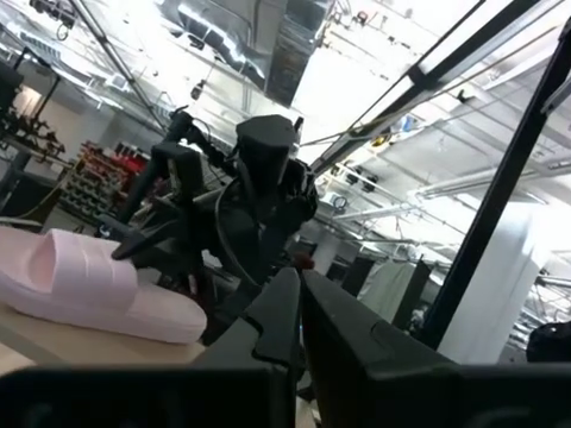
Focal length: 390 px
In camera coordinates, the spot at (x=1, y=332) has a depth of 274 mm.
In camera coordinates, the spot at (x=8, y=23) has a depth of 3732 mm.
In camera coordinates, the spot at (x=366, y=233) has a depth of 4206 mm.
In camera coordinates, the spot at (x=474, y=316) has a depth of 3236 mm.
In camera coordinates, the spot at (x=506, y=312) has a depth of 3160 mm.
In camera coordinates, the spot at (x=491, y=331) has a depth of 3159 mm.
